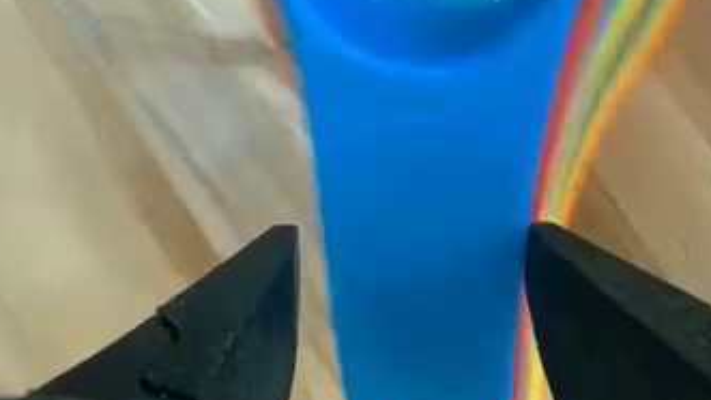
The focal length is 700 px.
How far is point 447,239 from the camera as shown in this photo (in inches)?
4.57

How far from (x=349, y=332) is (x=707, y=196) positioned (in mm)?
98

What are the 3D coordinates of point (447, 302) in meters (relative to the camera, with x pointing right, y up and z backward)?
(0.016, -0.017, -0.120)

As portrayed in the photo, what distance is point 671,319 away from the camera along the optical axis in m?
0.07

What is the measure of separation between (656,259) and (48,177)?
0.18 meters

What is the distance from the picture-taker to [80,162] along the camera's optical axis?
0.22 meters

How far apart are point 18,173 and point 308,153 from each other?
10.3 cm

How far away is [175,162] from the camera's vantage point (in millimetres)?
210

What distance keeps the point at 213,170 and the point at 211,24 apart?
1.69 inches

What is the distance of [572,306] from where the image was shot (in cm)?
9.0

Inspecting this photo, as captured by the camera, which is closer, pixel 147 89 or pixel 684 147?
pixel 684 147

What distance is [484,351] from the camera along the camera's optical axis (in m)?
0.12

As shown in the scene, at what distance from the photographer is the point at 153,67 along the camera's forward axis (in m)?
0.21

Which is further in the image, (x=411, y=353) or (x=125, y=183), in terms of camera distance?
(x=125, y=183)

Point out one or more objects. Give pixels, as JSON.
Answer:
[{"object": "blue plastic measuring cup", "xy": [439, 24]}]

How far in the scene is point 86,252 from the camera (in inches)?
8.87

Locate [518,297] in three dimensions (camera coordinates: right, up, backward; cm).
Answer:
(2.7, -1.6, -11.7)

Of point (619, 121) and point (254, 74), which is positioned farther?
point (254, 74)
